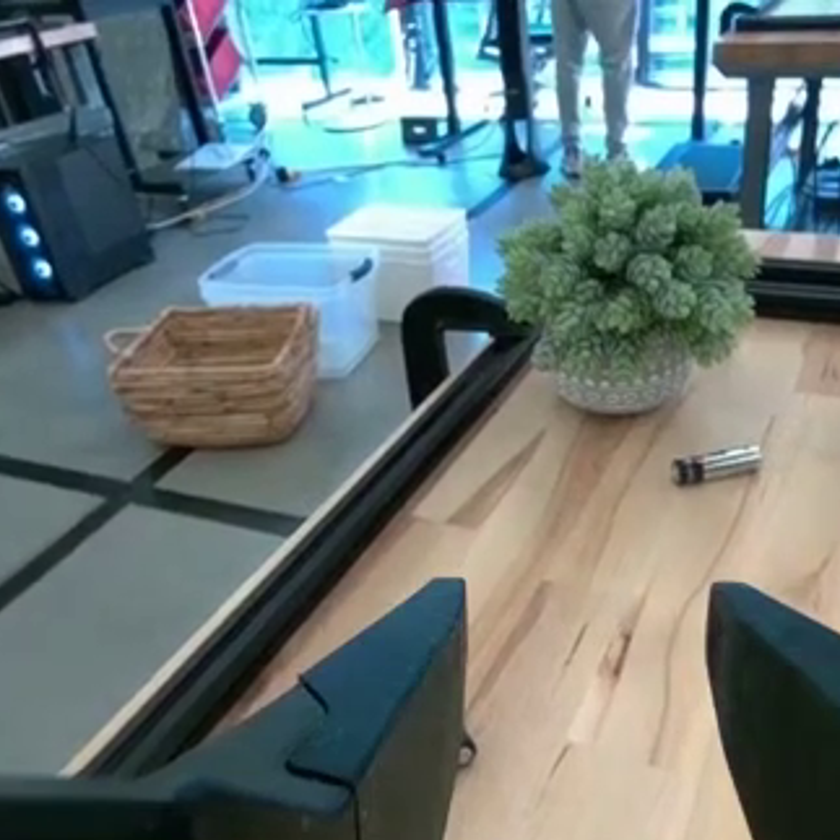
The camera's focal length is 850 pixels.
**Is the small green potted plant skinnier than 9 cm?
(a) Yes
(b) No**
(b) No

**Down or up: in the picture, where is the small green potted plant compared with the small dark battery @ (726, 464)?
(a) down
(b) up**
(b) up

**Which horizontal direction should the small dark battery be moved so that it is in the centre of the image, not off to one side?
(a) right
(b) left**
(b) left

